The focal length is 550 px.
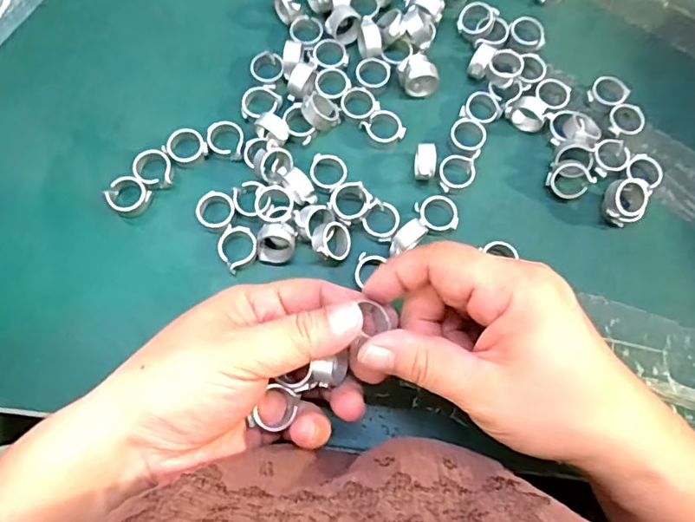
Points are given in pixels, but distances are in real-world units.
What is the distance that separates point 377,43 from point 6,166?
22.5cm

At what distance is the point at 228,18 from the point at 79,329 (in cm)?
20.9

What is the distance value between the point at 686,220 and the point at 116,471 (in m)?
0.323

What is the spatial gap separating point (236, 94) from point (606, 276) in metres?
0.239

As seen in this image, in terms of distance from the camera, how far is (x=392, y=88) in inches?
13.16

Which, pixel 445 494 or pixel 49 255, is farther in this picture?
pixel 49 255

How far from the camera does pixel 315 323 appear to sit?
0.219 m

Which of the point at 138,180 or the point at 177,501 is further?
the point at 138,180

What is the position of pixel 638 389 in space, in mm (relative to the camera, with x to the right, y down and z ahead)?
(112, 49, 210)

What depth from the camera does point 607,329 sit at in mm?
299

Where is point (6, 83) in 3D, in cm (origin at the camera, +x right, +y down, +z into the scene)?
(-20.5, -10.7, 33.0)

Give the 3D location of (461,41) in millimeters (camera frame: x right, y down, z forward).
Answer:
(72, -139, 347)

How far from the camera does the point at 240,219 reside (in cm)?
30.8

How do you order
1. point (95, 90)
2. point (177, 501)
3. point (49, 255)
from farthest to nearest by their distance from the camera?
1. point (95, 90)
2. point (49, 255)
3. point (177, 501)

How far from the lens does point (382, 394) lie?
0.282 m

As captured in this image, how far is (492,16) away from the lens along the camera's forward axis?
0.338m

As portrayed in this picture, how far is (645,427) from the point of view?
0.676 ft

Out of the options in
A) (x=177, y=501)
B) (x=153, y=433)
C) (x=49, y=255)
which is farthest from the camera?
(x=49, y=255)

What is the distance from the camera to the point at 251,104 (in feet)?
1.077

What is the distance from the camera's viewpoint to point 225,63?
0.336 metres

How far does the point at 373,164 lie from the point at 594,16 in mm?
181

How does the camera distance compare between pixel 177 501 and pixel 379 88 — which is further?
pixel 379 88

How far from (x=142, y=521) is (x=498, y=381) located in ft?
0.427
